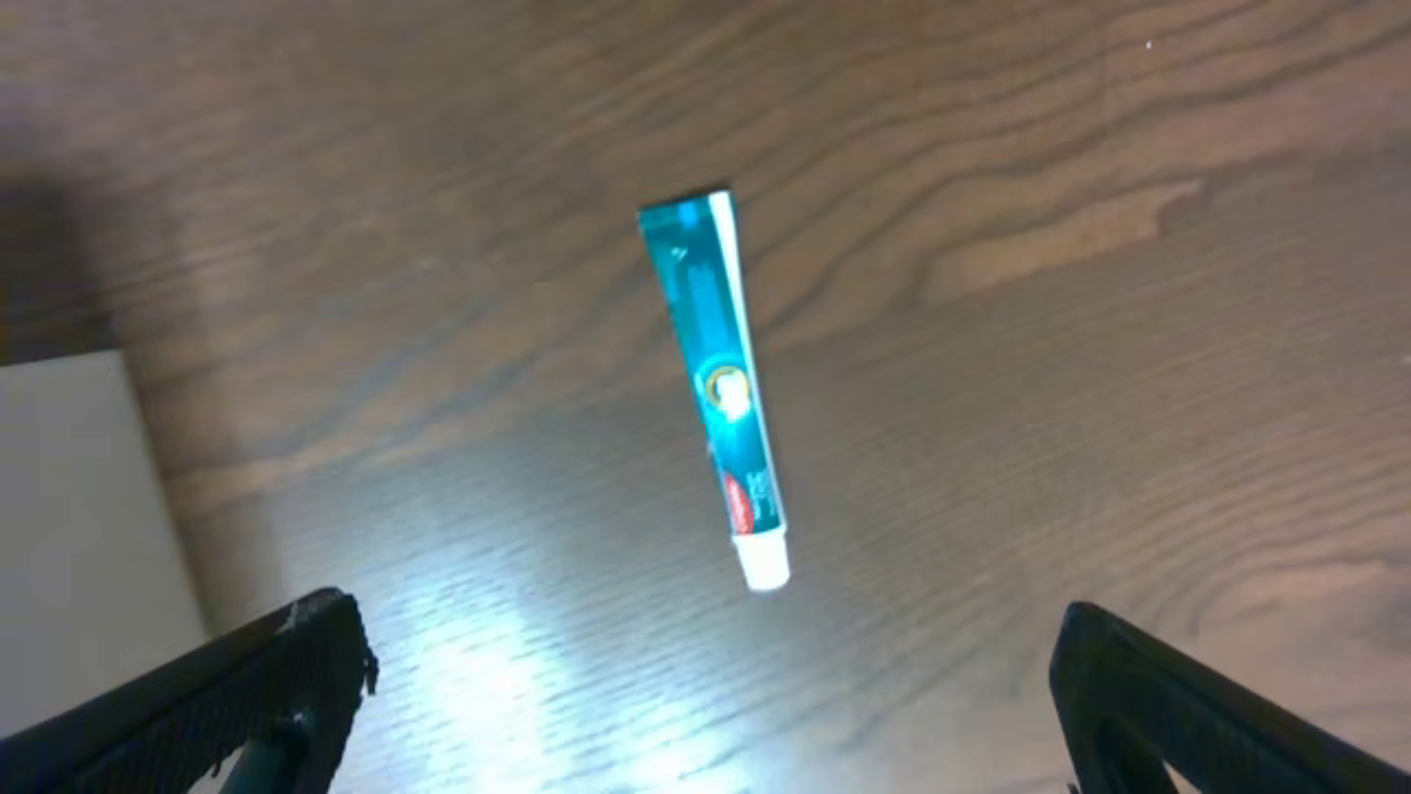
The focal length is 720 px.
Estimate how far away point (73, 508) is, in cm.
21.4
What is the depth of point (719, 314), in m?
0.25
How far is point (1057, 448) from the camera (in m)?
0.29
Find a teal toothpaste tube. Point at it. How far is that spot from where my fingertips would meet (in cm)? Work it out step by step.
Where the fingertips would meet: pixel (697, 656), depth: about 9.5 cm
Teal toothpaste tube: pixel (688, 228), depth: about 25.4 cm
Forward = object depth - fingertip depth = 25.4 - 9.5 = 15.9 cm
Right of the fingertips: about -0.3 cm
Down from the fingertips: about -9.4 cm
Distance = sqrt(forward^2 + right^2 + down^2) = sqrt(15.9^2 + (-0.3)^2 + (-9.4)^2) = 18.5 cm
